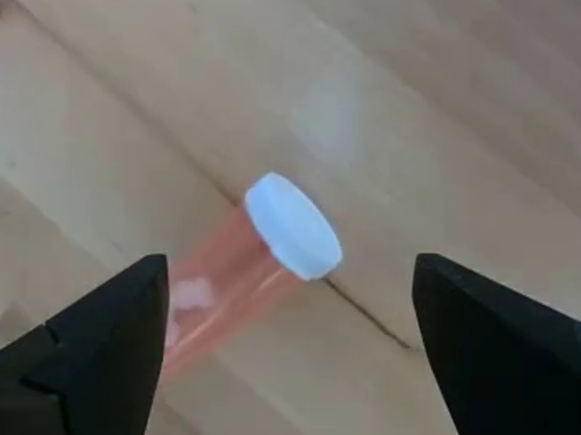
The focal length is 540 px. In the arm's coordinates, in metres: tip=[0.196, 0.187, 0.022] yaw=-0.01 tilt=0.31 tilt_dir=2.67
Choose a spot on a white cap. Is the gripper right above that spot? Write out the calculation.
White cap: at (292, 225)
Going straight down, the gripper lands at: (320, 250)
Error right in the picture ≈ -0.007 m
Error up in the picture ≈ 0.005 m
Picture right, in the arm's axes = (cos(yaw), sin(yaw)) = (cos(-0.01), sin(-0.01)) = (1.000, -0.010)
Picture up, in the arm's axes = (-sin(yaw), cos(yaw)) = (0.010, 1.000)
Move = error right × picture right + error up × picture up = -0.007 × (1.000, -0.010) + 0.005 × (0.010, 1.000) = (-0.007, 0.005) m
New position = tip + move = (0.196, 0.187) + (-0.007, 0.005) = (0.189, 0.192) m
Distance to move = √((-0.007)² + 0.005²) = 0.009 m
Lined up (within 0.02 m)? 0.009 < 0.02, so yes
